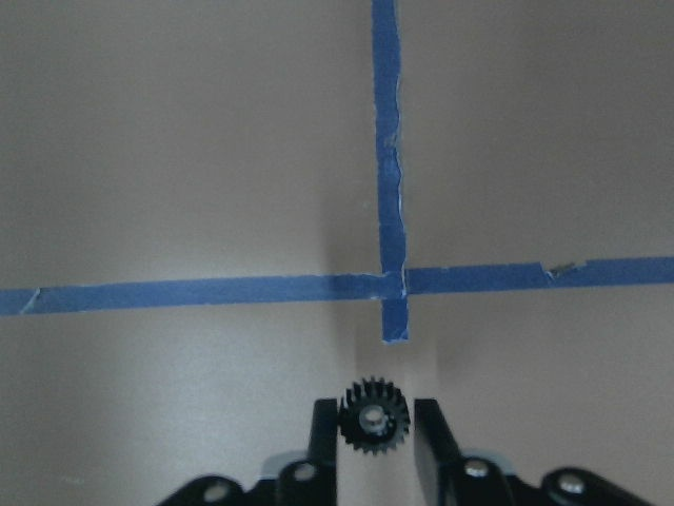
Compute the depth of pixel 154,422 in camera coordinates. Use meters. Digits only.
0.192
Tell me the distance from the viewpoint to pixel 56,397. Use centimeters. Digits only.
19.2
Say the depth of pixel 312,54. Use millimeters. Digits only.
177
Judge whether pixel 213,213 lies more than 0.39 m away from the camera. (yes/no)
No
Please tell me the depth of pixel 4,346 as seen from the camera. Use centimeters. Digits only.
19.1
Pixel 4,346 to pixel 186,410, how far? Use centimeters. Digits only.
7.6
